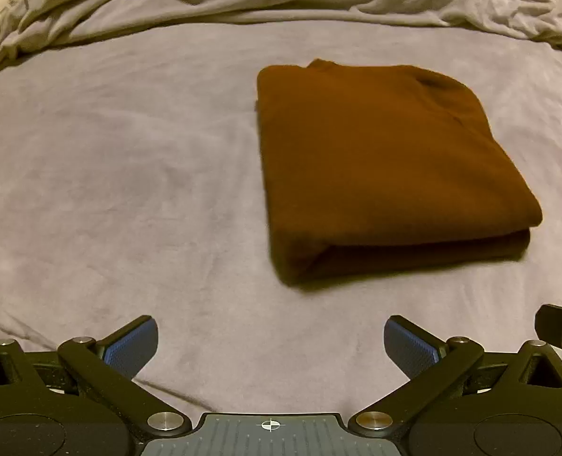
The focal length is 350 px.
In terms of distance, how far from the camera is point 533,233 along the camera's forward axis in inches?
10.83

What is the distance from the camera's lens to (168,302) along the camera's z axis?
0.821 feet

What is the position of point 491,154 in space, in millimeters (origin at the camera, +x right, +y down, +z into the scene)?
(182, -64, 263)

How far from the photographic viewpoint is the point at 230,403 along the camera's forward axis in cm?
20.4

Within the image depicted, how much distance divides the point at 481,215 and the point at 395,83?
197mm

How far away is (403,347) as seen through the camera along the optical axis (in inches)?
4.65

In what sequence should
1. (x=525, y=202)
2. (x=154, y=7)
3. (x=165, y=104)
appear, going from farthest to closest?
1. (x=154, y=7)
2. (x=165, y=104)
3. (x=525, y=202)

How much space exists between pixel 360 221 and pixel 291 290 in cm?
7.0

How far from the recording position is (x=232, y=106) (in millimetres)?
395

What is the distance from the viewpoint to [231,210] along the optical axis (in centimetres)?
29.9

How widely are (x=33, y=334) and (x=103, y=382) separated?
231 mm

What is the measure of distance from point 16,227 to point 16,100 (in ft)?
1.053

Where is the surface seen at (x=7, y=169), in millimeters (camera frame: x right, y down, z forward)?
(-348, -76, 348)

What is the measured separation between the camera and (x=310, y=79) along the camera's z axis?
35.7cm

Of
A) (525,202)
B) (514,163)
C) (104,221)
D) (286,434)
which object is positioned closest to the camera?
(286,434)

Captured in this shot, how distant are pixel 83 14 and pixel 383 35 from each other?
0.586 metres

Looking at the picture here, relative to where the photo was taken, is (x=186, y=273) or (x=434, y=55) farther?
(x=434, y=55)

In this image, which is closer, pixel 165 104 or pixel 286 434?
pixel 286 434

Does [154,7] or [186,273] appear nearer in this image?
[186,273]

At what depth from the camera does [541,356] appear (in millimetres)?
74

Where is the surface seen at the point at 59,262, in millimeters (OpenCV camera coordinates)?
(-196, 30, 269)

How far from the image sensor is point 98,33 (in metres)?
0.554

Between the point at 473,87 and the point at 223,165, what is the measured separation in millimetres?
370
